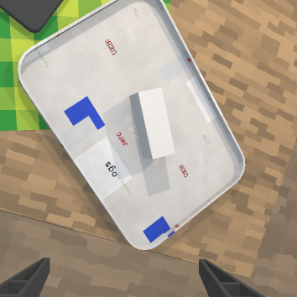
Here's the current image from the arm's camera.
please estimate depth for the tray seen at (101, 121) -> 40.1 cm.
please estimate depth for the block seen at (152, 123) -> 39.4 cm.
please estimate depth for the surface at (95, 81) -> 39.8 cm.
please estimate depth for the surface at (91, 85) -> 39.6 cm.
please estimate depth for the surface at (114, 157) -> 40.8 cm.
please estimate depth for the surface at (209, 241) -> 46.7 cm.
